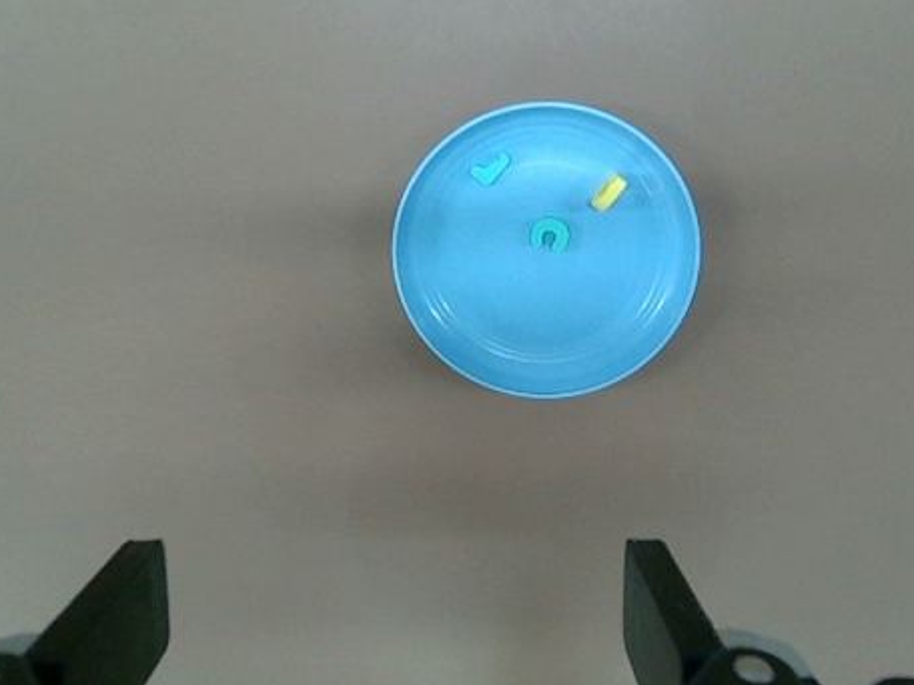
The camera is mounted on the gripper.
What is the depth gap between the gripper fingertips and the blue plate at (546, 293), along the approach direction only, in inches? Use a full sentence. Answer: Along the tool axis, the blue plate at (546, 293) sits beyond the tool tip by 14.4 in.
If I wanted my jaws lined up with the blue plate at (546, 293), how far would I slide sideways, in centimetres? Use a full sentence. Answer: The horizontal offset in the image from the tool tip to the blue plate at (546, 293) is 7.7 cm right.
